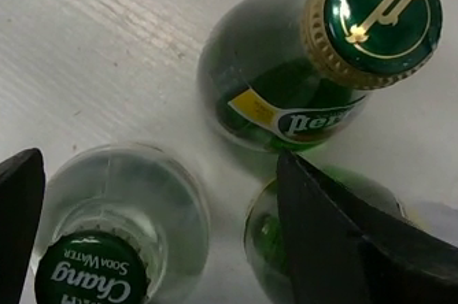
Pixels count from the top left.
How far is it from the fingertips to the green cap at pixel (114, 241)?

~2.8 cm.

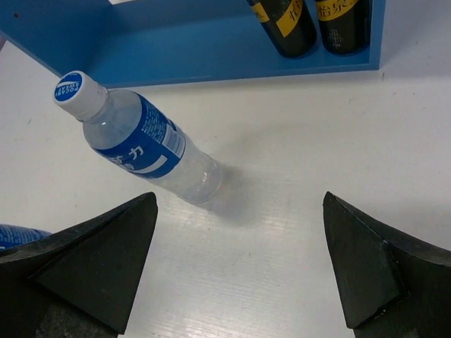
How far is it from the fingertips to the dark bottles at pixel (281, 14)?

~26.2 cm.

